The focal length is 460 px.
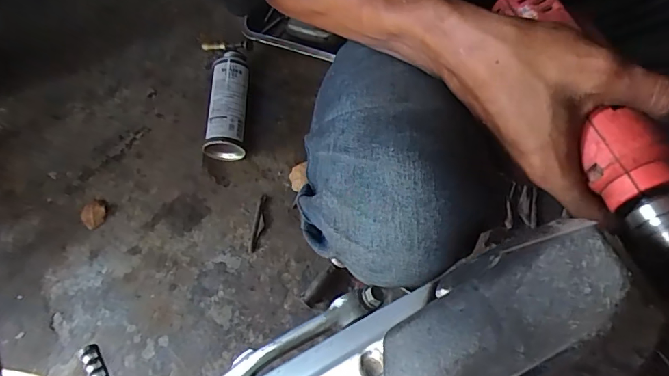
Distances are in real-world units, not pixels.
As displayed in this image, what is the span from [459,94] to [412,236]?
10.0cm

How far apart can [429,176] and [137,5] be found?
0.902 meters

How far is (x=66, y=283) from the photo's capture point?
70.8 centimetres

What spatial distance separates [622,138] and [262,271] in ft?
1.751

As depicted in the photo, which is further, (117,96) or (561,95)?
(117,96)

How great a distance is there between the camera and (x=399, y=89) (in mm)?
286

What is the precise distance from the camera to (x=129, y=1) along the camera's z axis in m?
0.939

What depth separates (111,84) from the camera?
823 millimetres

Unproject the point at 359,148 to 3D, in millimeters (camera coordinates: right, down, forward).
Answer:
(14, -23, 260)

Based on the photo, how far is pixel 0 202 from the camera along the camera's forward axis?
2.450 ft

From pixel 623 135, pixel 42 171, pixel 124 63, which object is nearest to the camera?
pixel 623 135

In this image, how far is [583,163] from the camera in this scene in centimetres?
25.6

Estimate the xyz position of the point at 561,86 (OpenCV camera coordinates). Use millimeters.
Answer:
(122, -55, 246)

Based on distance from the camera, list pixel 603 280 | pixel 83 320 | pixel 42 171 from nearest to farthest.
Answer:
pixel 603 280, pixel 83 320, pixel 42 171

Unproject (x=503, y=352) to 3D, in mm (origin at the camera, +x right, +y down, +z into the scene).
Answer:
(62, 60, 167)

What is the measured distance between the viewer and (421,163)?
0.245m

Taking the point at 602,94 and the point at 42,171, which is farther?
the point at 42,171

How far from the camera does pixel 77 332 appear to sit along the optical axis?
0.679 m

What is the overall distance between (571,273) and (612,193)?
0.092 meters

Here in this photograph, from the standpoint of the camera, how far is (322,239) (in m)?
0.314

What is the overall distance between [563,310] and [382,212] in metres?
0.104

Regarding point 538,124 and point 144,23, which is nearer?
point 538,124

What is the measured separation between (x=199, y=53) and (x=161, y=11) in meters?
0.136
